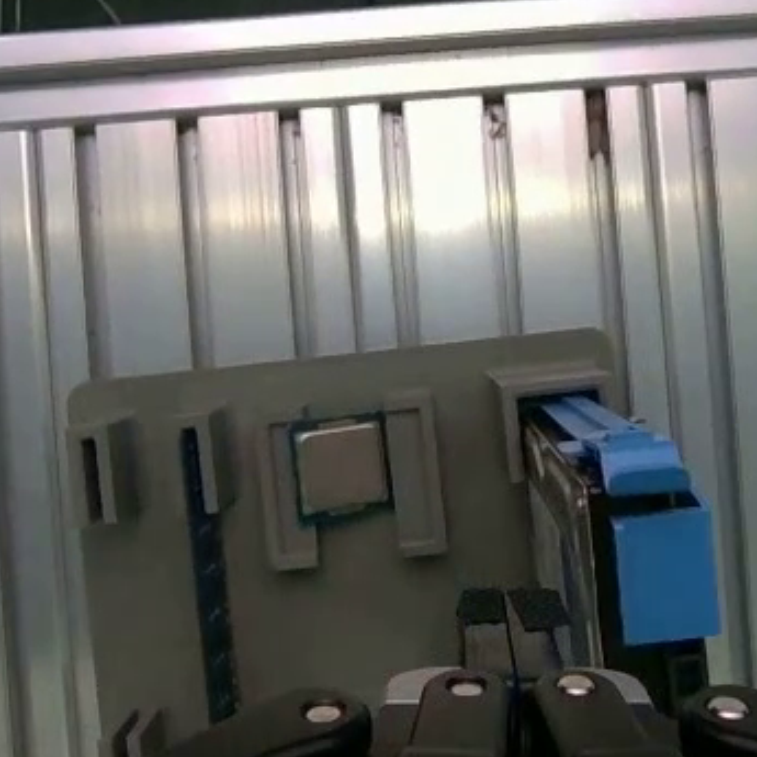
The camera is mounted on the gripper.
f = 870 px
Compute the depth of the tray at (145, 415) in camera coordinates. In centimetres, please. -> It's 32.6 cm away.
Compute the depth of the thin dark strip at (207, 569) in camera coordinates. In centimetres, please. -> It's 30.8 cm away.
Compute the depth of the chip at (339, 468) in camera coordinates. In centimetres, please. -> It's 31.7 cm away.
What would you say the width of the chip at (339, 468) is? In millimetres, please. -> I'd estimate 32 mm.
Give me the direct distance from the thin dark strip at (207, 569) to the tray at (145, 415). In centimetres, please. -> I get 6.2 cm.
